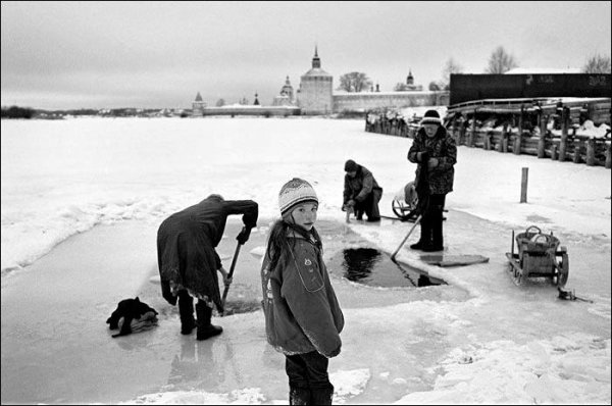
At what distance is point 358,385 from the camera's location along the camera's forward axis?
11.2 feet

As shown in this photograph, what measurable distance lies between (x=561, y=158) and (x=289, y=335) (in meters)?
18.3

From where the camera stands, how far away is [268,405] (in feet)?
10.4

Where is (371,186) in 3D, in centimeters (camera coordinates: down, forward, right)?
(-27, 874, 104)

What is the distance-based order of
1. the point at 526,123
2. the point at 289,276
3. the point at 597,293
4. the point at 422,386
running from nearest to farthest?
1. the point at 289,276
2. the point at 422,386
3. the point at 597,293
4. the point at 526,123

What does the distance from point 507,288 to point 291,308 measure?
13.2ft

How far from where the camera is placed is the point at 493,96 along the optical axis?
32.4 meters

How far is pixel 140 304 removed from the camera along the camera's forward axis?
446cm

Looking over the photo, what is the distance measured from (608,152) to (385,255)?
41.6 feet

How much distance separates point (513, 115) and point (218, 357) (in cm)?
2133

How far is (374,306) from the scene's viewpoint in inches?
194

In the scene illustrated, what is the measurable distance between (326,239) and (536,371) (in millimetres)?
4330

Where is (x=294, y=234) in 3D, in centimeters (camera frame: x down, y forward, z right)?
(12, 206, -4)

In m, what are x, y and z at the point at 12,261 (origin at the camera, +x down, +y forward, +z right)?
(0.54, 5.10, -2.70)

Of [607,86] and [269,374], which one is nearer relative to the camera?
[269,374]

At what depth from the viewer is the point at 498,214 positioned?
9.53 m

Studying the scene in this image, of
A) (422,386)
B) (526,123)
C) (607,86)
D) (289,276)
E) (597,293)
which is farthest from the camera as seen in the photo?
(607,86)

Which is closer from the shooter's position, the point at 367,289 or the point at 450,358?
the point at 450,358

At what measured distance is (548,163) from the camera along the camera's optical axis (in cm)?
1791

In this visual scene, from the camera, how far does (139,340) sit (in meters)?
4.15

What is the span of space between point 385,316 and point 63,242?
4.17 meters

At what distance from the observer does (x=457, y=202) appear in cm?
1086
